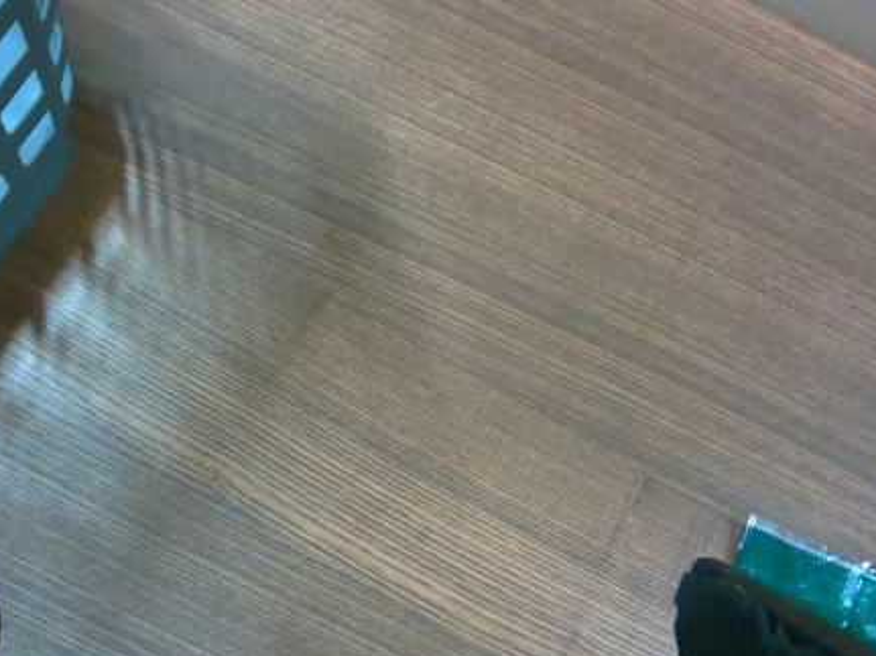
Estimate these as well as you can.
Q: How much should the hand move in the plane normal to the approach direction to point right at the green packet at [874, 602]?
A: It's 23.8 centimeters right and 15.0 centimeters down.
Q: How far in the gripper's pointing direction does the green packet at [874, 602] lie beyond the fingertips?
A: 14.5 centimeters forward.
